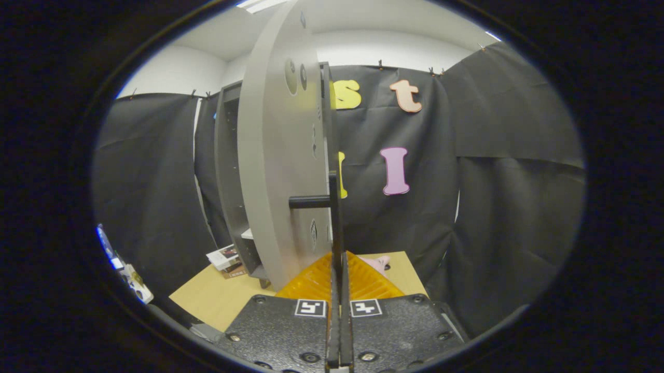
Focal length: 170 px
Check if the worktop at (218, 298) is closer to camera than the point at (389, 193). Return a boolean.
true

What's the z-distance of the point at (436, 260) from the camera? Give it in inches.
approx. 42.2 in

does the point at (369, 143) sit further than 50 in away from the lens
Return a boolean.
false

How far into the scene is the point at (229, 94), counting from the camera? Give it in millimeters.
approx. 400 mm

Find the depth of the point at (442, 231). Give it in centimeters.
approx. 100.9 cm

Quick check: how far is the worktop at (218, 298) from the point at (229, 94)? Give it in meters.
approx. 0.967 m

